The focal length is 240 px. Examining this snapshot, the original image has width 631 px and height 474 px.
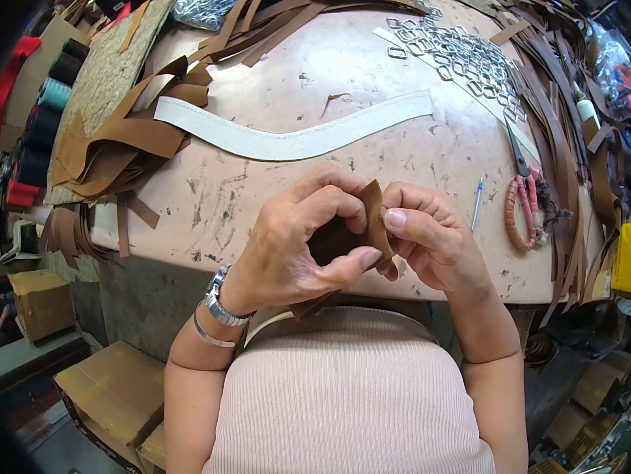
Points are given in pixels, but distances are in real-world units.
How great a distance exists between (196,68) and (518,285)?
533 mm

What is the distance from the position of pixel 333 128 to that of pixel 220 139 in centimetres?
12.7

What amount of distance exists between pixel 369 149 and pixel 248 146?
0.13 metres

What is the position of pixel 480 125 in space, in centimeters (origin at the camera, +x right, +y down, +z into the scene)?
(20.8, -14.5, 23.2)

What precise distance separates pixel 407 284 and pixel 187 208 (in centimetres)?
26.2

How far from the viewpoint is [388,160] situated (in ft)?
0.80

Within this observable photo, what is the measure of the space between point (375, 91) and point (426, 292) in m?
0.24

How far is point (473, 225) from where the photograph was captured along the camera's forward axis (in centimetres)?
23.8

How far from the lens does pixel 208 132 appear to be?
0.24 meters

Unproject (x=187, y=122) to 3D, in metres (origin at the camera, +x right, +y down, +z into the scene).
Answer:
(-0.157, -0.137, 0.239)

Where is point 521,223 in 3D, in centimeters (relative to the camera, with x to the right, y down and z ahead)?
(26.7, -1.9, 23.1)

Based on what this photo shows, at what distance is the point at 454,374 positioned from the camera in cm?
20.7

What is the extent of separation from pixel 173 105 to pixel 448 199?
318 mm

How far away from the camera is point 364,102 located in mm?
240

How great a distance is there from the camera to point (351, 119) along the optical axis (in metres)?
0.24

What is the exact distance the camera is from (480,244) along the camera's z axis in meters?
0.24

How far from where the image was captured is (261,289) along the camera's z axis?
156 millimetres

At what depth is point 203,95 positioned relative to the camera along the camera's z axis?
22.9cm
